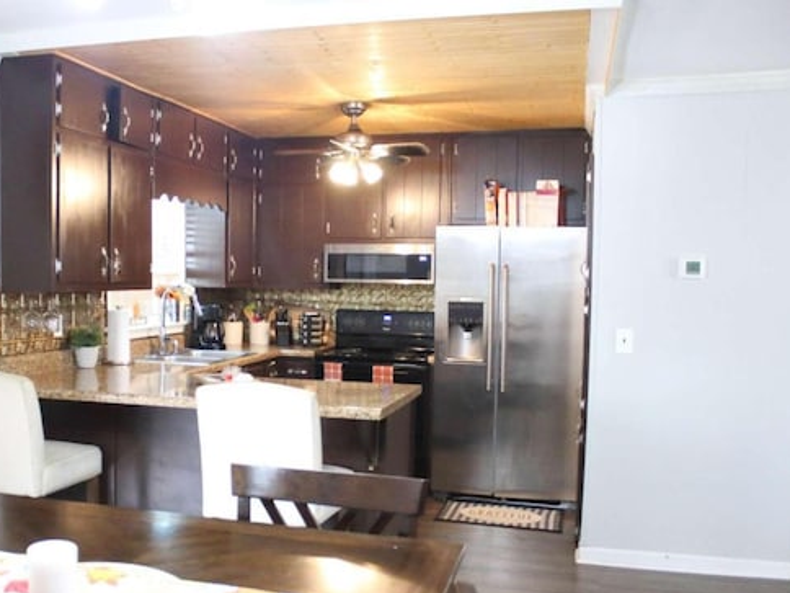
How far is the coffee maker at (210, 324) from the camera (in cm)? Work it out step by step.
Opposite edges: (208, 304), (208, 349)
Real size ≈ 31.0 cm
Size in pixels = 349 - 304 = 45 px
Focal length ≈ 910 px
Depth = focal length · real size / size in pixels = 910 · 31.0 / 45 = 626.9 cm
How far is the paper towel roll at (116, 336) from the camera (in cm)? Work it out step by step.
Opposite edges: (118, 307), (118, 365)
Real size ≈ 31.8 cm
Size in pixels = 365 - 307 = 58 px
Depth = focal length · real size / size in pixels = 910 · 31.8 / 58 = 498.9 cm
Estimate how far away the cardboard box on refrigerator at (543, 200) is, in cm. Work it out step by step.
Opposite edges: (541, 179), (541, 227)
Real size ≈ 29.3 cm
Size in pixels = 227 - 179 = 48 px
Depth = focal length · real size / size in pixels = 910 · 29.3 / 48 = 555.5 cm
